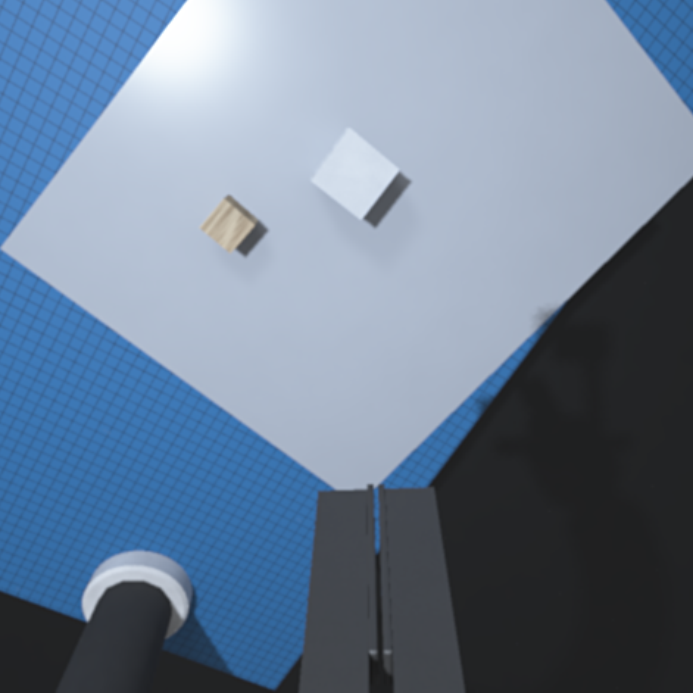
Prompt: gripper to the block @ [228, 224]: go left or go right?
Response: Left.

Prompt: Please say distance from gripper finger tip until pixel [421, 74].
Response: 35.2 cm.

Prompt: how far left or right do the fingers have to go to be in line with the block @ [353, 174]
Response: Left: 0.9 cm.

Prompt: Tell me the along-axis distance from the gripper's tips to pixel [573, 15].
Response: 35.8 cm.

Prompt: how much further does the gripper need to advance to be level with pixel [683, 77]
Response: 36.1 cm.

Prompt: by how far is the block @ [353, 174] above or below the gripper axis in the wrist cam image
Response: Up: 1.0 cm.

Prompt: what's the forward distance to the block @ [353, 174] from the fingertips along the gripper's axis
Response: 28.8 cm.

